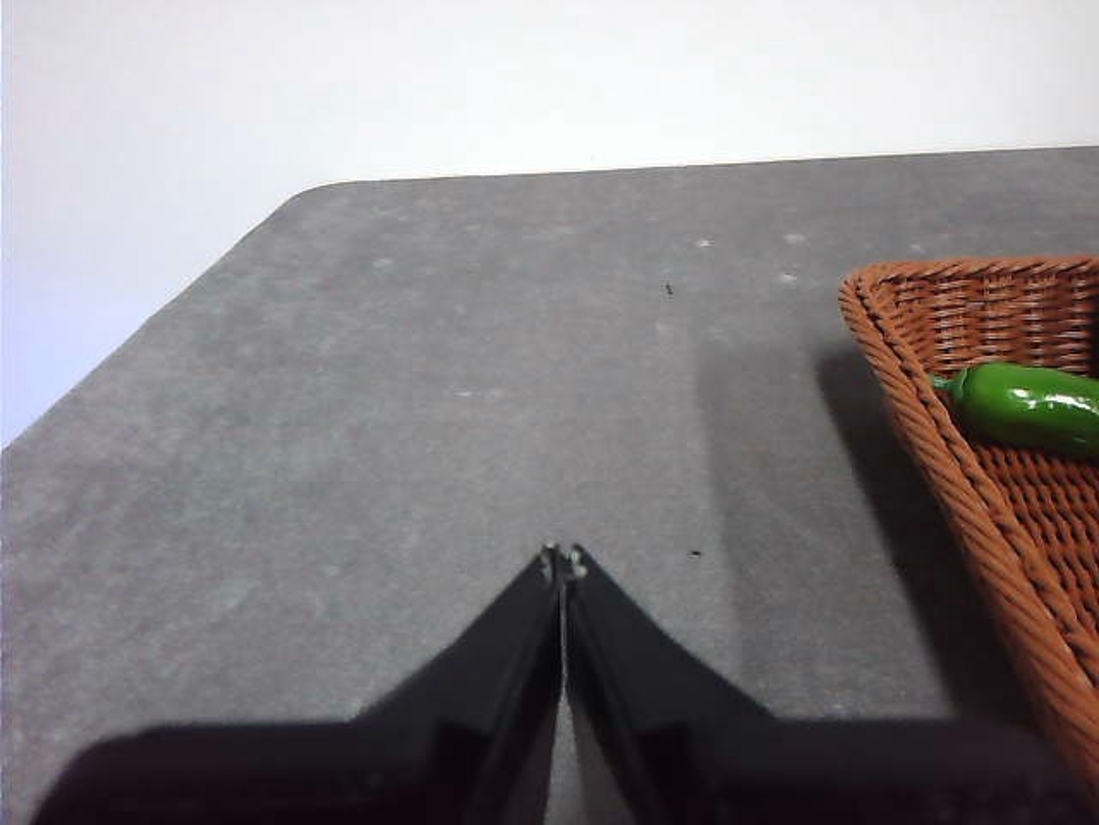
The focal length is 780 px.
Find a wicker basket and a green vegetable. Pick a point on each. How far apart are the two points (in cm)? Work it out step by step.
Wicker basket: at (998, 325), depth ≈ 36.2 cm
Green vegetable: at (1020, 404), depth ≈ 30.5 cm
Difference across the image ≈ 4.4 cm
Depth difference = 36.2 − 30.5 = 5.7 cm
Distance = √(difference across the image² + depth difference²) = √(4.4² + 5.7²) = 7.2 cm
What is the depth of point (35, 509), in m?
0.344
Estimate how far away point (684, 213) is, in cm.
62.1
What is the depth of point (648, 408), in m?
0.384
